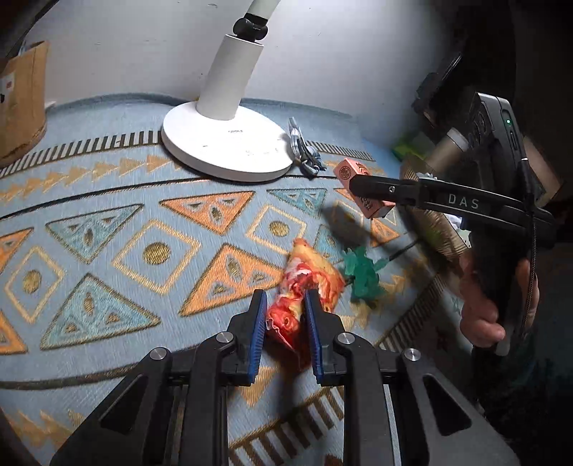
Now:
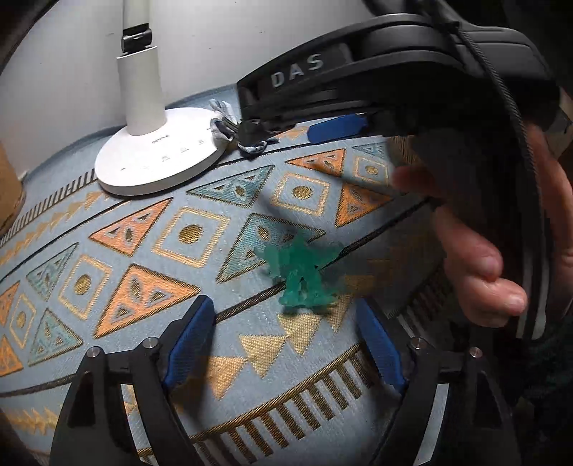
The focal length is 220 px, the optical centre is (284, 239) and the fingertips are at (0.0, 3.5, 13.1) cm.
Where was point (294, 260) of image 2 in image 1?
[360, 263]
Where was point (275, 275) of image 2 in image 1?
[348, 272]
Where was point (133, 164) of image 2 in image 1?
[215, 145]
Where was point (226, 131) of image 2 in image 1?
[300, 149]
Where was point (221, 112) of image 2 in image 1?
[298, 131]
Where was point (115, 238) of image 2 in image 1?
[199, 212]
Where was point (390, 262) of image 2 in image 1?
[401, 278]
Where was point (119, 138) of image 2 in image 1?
[188, 112]
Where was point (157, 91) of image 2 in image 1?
[245, 85]
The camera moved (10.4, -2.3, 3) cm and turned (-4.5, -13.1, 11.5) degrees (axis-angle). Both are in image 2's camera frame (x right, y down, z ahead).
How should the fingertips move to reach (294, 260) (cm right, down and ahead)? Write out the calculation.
Match in image 1: (360, 263)
Lens distortion: small
Without the rotation = (360, 263) rotated by (4.5, 13.1, -11.5) degrees = (424, 225)
Parallax in x = 424 - 294 = 130 px
Pixels from centre = 424 - 284 = 140 px
Depth = (focal length · move right - pixels from centre · move ahead) / parallax = (220 · 10.4 - 140 · 3) / 130 = (2288 - 420) / 130 = 1868 / 130 = 14.4 cm
Right of the camera = (x - centre x) · depth / focal length = (294 - 284) · 14.4 / 220 = 0.7 cm
Down from the camera = (y - centre y) · depth / focal length = (260 - 239) · 14.4 / 220 = 1.4 cm
Offset = (right, down, depth) - fingertips = (0.7, 1.4, 14.4) - (0.0, 3.5, 13.1) = (0.7, -2.1, 1.3) cm
Would closing now pinch that exact spot? no
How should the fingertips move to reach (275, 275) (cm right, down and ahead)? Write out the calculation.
Match in image 1: (348, 272)
Lens distortion: small
Without the rotation = (348, 272) rotated by (4.5, 13.1, -11.5) degrees = (411, 237)
Parallax in x = 411 - 275 = 136 px
Pixels from centre = 411 - 284 = 127 px
Depth = (focal length · move right - pixels from centre · move ahead) / parallax = (220 · 10.4 - 127 · 3) / 136 = (2288 - 381) / 136 = 1907 / 136 = 14.0 cm
Right of the camera = (x - centre x) · depth / focal length = (275 - 284) · 14.0 / 220 = -0.6 cm
Down from the camera = (y - centre y) · depth / focal length = (275 - 239) · 14.0 / 220 = 2.3 cm
Offset = (right, down, depth) - fingertips = (-0.6, 2.3, 14.0) - (0.0, 3.5, 13.1) = (-0.6, -1.2, 0.9) cm
Would closing now pinch that exact spot? maybe
